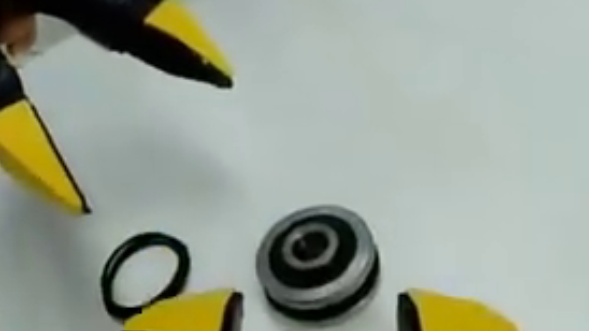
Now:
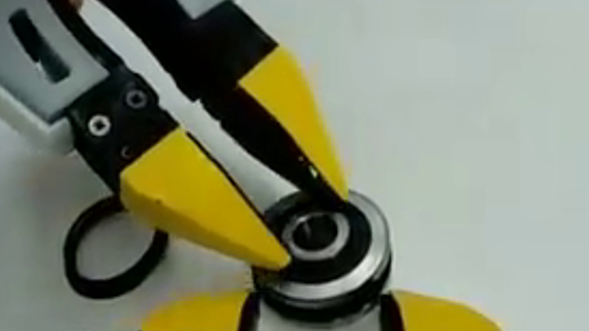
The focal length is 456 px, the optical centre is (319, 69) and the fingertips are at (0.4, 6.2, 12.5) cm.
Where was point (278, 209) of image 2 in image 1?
[279, 228]
